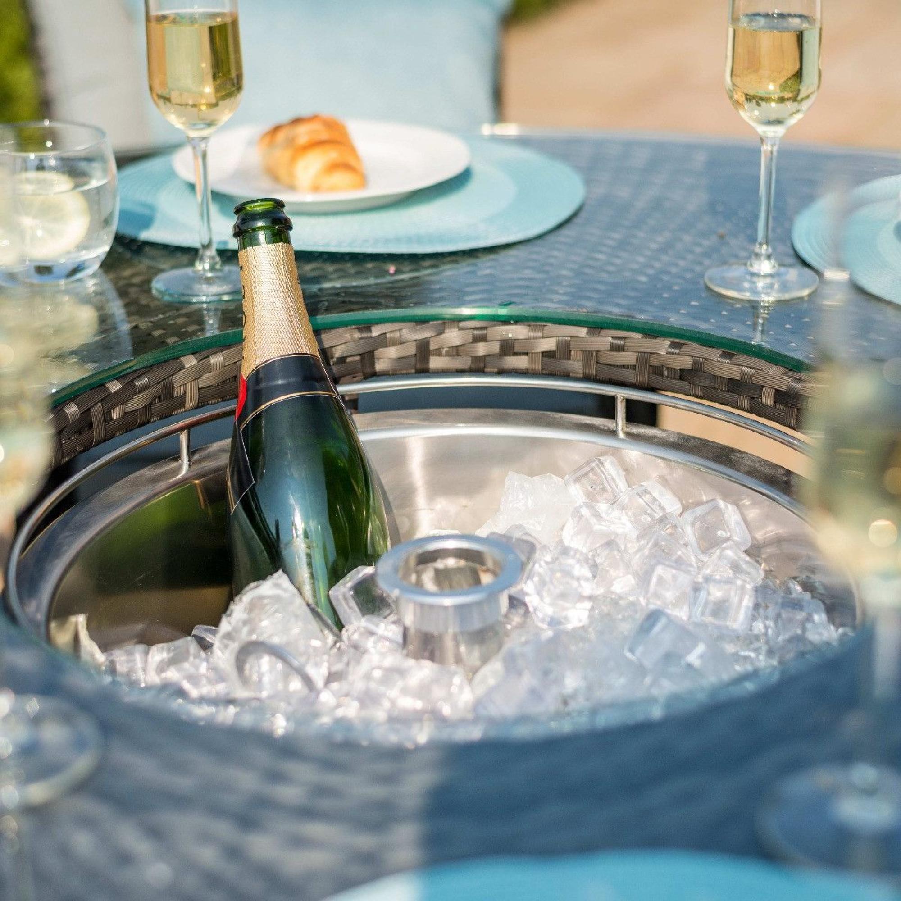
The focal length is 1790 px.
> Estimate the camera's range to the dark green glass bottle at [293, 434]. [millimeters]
1062
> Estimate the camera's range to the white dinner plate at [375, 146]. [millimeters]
1364
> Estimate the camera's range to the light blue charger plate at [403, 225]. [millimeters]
1212
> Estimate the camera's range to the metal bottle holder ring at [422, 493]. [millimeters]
1122
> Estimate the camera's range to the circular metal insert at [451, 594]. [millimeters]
875
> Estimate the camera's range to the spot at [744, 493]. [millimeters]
1040
